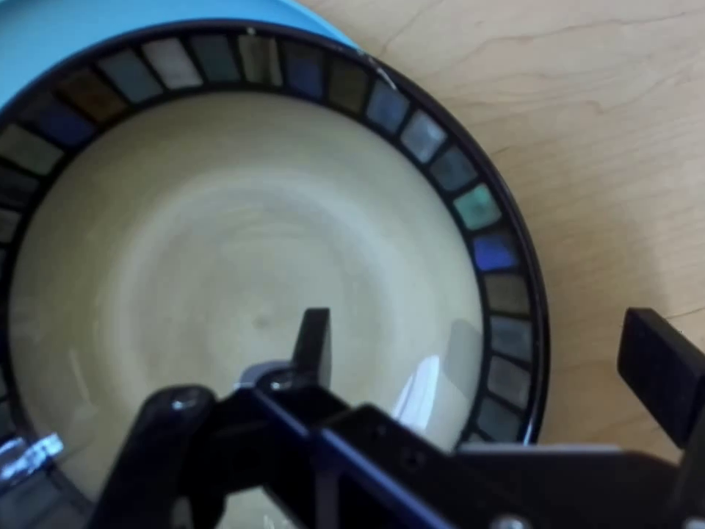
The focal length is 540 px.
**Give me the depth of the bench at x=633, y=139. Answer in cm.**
20.6 cm

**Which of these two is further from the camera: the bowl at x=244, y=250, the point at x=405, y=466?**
The bowl at x=244, y=250

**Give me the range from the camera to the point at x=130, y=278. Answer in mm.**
214 mm

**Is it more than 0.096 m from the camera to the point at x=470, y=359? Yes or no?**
Yes

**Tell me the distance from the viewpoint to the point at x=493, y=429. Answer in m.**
0.170 m

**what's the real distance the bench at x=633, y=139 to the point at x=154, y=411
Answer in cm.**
19.4 cm

